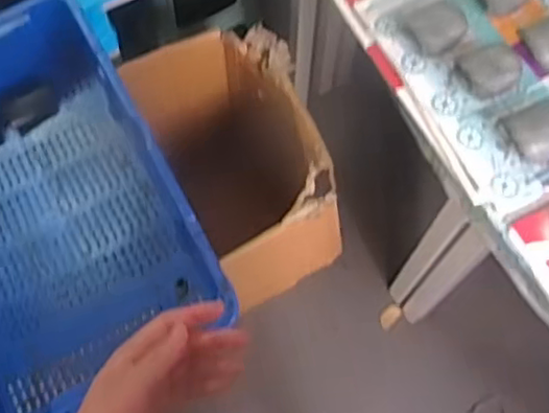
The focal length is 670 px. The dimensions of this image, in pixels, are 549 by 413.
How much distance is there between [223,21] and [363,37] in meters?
0.902

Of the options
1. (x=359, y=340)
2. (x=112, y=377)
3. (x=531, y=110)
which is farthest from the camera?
(x=359, y=340)

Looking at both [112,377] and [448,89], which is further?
[448,89]

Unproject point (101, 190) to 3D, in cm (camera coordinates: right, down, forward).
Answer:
(-31.6, -2.8, 118.9)

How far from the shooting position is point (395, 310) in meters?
1.766

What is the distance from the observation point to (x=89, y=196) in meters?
1.183

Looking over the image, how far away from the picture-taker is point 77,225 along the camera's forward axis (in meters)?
1.156

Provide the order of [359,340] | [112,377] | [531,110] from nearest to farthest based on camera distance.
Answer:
[112,377] < [531,110] < [359,340]

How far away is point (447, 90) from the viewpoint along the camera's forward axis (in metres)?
1.080

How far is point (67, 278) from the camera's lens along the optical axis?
1.123 meters

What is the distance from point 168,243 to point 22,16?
478 millimetres

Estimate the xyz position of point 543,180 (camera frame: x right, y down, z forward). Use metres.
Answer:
(0.385, -0.040, 1.028)

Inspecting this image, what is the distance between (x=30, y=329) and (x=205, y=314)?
0.663 m

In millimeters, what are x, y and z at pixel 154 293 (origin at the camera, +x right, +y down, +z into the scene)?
(-204, 146, 1122)

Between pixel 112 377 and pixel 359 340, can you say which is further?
pixel 359 340

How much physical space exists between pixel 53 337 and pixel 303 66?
850 mm

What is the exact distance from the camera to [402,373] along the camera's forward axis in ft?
5.816

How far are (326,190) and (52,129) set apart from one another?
52.8cm

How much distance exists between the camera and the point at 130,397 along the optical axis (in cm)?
49.9

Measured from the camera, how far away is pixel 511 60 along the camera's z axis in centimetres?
107.6

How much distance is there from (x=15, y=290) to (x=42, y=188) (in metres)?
0.188

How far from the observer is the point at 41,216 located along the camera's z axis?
115.7 centimetres
